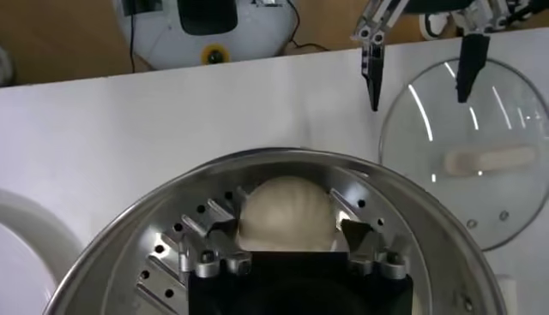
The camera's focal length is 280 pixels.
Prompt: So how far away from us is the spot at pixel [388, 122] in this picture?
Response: 402 millimeters

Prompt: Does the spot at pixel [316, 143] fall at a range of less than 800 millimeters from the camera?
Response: Yep

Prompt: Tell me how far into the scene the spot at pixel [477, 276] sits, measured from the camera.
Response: 191 millimeters

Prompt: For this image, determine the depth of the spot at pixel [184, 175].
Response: 161 millimeters

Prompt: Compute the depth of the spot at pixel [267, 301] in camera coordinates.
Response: 123 millimeters

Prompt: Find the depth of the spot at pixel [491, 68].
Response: 418 millimeters

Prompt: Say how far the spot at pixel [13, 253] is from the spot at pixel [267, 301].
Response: 377 millimeters

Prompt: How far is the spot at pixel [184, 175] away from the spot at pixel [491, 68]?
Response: 476 millimeters

